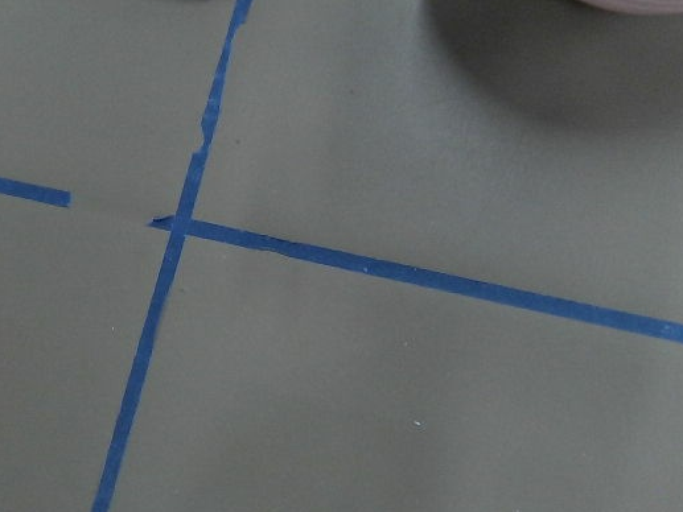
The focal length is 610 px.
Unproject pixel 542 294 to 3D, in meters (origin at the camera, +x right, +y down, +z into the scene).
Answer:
(0.112, 0.022, 0.341)

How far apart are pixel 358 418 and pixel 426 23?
0.238 m

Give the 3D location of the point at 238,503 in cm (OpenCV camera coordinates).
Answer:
(-5.7, 13.7, 33.4)

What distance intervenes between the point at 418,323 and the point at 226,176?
14.4 cm

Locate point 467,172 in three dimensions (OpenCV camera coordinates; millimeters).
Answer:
(73, -49, 356)

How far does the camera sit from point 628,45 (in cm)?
36.2

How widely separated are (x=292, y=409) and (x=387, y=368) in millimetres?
58

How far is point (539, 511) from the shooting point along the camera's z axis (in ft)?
1.055

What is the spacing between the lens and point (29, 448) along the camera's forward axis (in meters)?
0.349

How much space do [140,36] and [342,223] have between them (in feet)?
0.585

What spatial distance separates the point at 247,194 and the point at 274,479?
165 mm

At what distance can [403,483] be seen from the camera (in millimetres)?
329

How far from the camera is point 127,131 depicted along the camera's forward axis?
0.378 metres

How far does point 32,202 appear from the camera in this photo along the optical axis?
0.375 meters

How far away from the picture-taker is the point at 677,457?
12.64 inches

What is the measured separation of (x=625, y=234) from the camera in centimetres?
34.3

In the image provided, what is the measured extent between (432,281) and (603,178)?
0.370 ft

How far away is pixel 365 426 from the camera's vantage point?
336 millimetres

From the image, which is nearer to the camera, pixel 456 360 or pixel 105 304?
pixel 456 360
